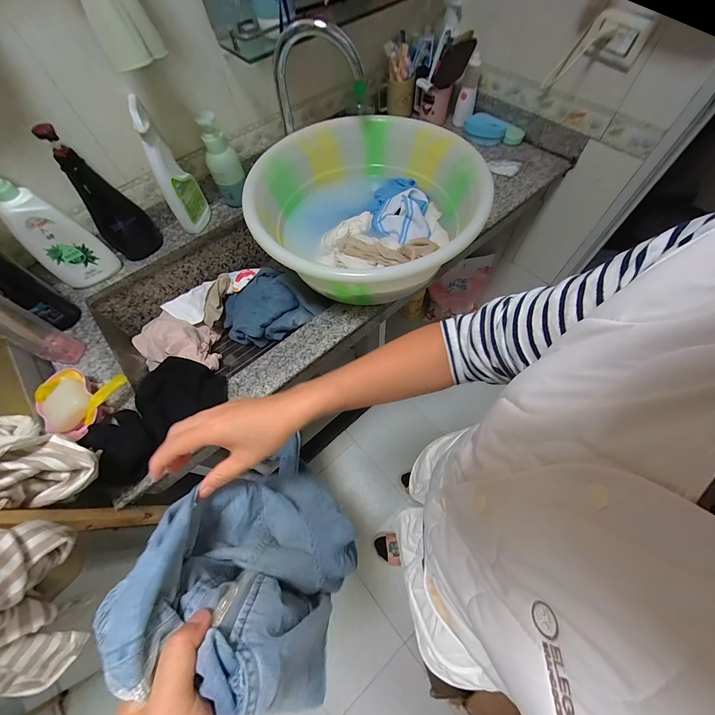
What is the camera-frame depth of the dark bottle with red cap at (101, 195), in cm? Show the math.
Edges: (39, 123), (149, 255)
True size across the line of sight ~ 36.0 cm
Size in the image = sqrt((149 - 39)**2 + (255 - 123)**2) = 172 px
Focal length ~ 310 px
Distance from the camera = focal length * true size / size in the image = 310 * 36.0 / 172 = 64.9 cm
